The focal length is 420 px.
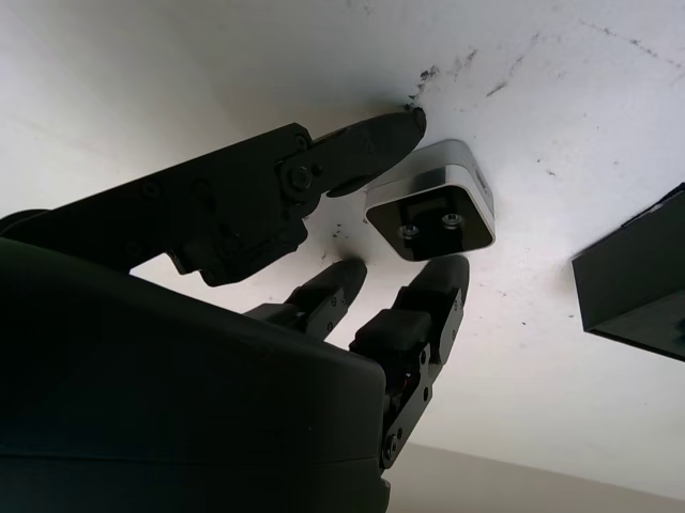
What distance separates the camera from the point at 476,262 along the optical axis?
0.21 m

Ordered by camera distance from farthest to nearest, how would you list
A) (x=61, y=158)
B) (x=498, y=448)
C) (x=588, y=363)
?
(x=498, y=448) → (x=588, y=363) → (x=61, y=158)

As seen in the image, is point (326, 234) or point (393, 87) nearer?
point (393, 87)

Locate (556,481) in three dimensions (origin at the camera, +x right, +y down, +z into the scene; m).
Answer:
(0.381, 0.418, 0.777)

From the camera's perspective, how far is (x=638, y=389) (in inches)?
12.84

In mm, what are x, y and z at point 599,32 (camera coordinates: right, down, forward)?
(67, -61, 113)

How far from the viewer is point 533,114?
137mm

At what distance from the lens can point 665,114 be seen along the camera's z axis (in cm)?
13.0

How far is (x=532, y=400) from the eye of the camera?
1.282ft

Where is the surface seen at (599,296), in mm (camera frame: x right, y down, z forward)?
(102, 16, 172)

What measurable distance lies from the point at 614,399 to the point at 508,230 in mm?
262

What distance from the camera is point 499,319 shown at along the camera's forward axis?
0.26 metres

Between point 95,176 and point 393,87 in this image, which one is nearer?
point 393,87

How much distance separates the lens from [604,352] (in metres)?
0.28

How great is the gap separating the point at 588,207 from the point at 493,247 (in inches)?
1.78

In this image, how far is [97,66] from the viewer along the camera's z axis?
0.486 ft

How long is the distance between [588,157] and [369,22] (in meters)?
0.09

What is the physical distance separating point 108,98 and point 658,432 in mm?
527

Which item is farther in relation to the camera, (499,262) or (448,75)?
(499,262)

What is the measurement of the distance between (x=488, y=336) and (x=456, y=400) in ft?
0.58

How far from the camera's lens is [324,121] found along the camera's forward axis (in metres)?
0.15

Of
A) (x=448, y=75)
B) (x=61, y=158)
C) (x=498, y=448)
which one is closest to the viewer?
(x=448, y=75)

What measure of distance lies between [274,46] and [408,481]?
88.8cm
